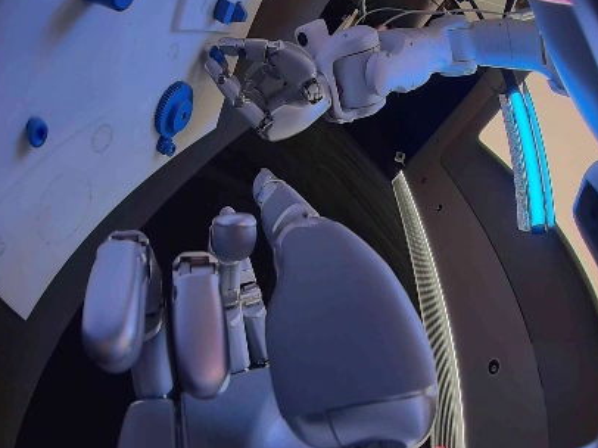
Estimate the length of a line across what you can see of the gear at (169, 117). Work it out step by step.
Real span ≈ 5.8 cm
Opposite edges: (159, 135), (188, 87)
Apparent span = √((188 − 159)² + (135 − 87)²) = 56 px
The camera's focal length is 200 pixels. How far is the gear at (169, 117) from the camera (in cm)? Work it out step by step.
Depth = focal length × real span / apparent span = 200 × 5.8 / 56 = 20.7 cm
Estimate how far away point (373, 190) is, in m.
2.14
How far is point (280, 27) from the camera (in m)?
0.33
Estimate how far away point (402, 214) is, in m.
2.60
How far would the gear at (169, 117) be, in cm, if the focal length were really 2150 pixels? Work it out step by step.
Depth = focal length × real span / apparent span = 2150 × 5.8 / 56 = 222.7 cm
